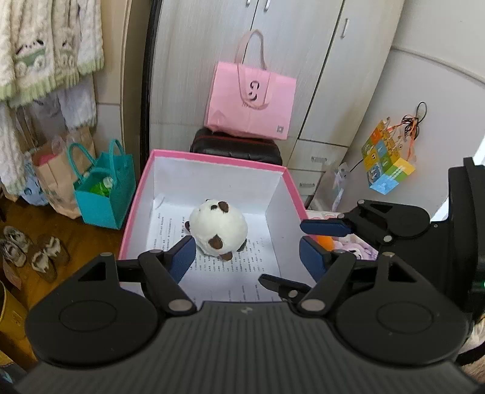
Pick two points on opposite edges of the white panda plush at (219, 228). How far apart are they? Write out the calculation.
Physical span ≈ 7.7 cm
Edges: (200, 204), (236, 251)
Span in the image = √((236 − 200)² + (251 − 204)²) = 59 px
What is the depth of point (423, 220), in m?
0.15
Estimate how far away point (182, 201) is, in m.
0.36
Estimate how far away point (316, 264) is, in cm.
11.2
